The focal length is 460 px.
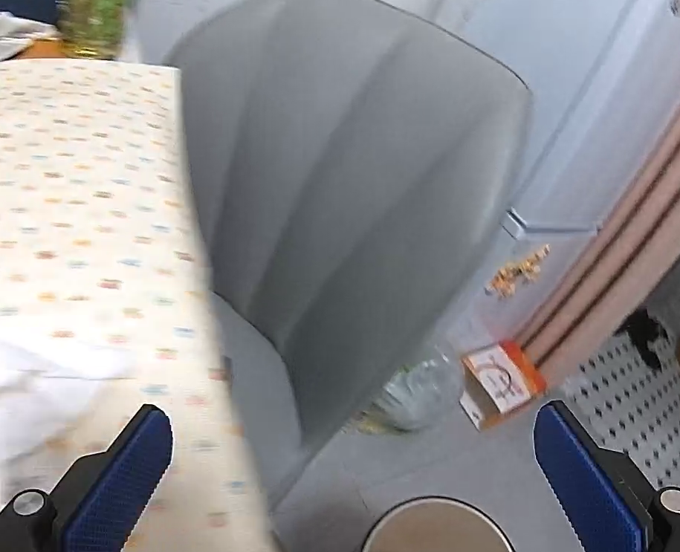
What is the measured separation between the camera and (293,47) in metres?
0.536

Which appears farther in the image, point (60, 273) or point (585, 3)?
point (585, 3)

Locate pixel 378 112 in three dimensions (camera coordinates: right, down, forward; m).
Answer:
(0.045, -0.192, 0.513)

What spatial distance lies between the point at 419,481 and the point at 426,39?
0.977 m

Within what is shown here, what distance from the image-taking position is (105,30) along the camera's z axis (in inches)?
17.54

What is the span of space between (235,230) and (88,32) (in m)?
0.341

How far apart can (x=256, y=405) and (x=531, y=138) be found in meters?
0.757

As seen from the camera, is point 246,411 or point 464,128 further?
point 246,411

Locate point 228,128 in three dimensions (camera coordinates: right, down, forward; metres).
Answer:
(-0.148, -0.196, 0.573)

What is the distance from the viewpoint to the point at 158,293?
246 mm

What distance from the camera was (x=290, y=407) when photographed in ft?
1.887

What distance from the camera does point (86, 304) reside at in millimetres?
220

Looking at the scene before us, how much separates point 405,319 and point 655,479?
160.7cm

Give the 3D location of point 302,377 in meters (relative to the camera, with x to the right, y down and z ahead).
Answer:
(-0.049, 0.132, 0.583)

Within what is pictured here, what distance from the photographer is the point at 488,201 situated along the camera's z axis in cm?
40.9

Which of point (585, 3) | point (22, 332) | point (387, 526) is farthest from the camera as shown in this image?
point (585, 3)

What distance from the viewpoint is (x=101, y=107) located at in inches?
14.70

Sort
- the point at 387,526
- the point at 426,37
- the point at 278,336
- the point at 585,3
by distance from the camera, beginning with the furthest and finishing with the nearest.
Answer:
the point at 585,3, the point at 278,336, the point at 387,526, the point at 426,37

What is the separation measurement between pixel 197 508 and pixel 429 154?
0.410 metres

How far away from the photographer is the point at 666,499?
62 millimetres

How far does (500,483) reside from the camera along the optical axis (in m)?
1.116

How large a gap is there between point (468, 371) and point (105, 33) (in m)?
1.193

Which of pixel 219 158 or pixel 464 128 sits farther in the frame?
pixel 219 158
